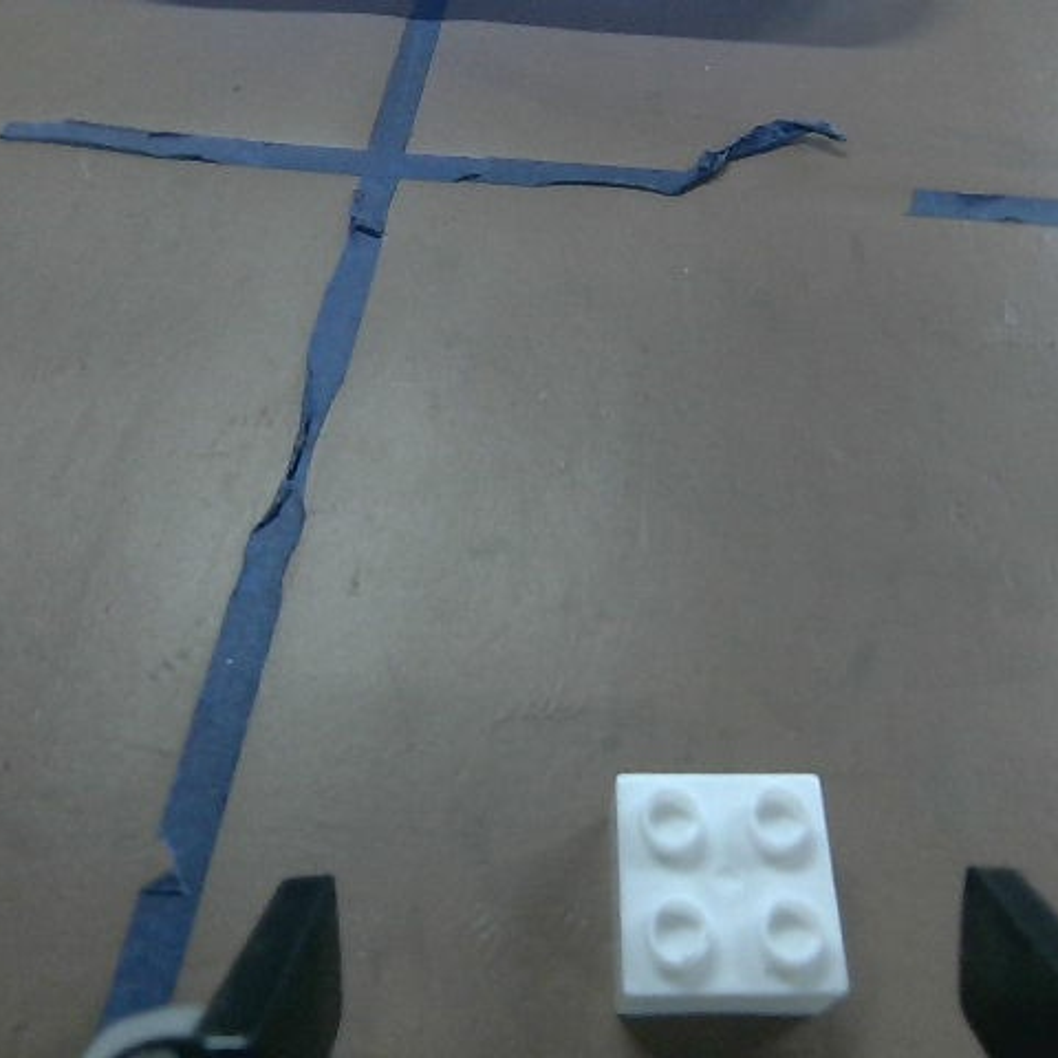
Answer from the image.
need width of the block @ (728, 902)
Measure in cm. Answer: About 3.2 centimeters.
